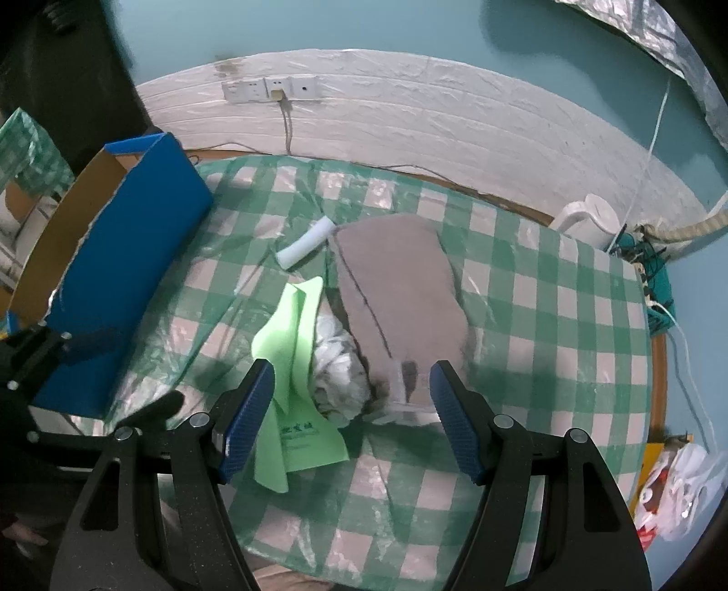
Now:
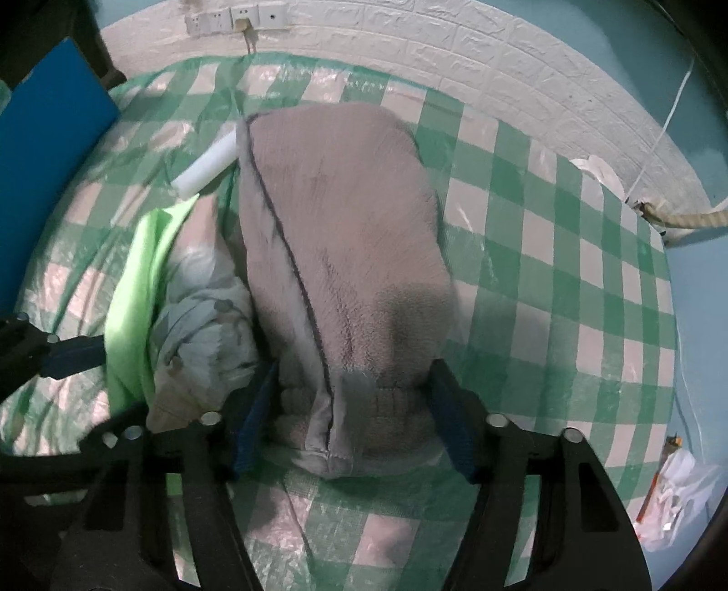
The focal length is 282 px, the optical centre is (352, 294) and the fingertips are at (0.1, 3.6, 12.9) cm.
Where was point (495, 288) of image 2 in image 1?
[494, 329]
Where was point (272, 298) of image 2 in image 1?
[366, 339]
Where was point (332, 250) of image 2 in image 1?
[397, 311]
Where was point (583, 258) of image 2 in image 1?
[560, 300]
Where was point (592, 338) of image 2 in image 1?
[568, 354]
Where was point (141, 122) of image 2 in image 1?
[239, 211]
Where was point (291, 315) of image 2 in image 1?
[377, 348]
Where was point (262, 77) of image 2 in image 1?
[331, 184]
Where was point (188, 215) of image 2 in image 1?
[317, 296]
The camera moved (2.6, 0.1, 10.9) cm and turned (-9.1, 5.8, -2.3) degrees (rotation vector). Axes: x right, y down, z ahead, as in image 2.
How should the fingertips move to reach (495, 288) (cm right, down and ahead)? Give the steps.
Same point in image 1: (494, 329)
Lens distortion: too large to triangulate
Estimated depth ≈ 15.4 cm
Right of the camera ≈ 8.6 cm
Down from the camera ≈ -0.4 cm
Offset = (right, down, depth) − fingertips = (8.6, -0.4, 15.4) − (0.1, 3.6, 12.9) = (8.5, -4.0, 2.5) cm
Between the fingers? no
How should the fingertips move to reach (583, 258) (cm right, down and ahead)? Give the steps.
Same point in image 1: (560, 300)
Lens distortion: too large to triangulate
Estimated depth ≈ 16.1 cm
Right of the camera ≈ 17.9 cm
Down from the camera ≈ -2.8 cm
Offset = (right, down, depth) − fingertips = (17.9, -2.8, 16.1) − (0.1, 3.6, 12.9) = (17.8, -6.4, 3.2) cm
Between the fingers? no
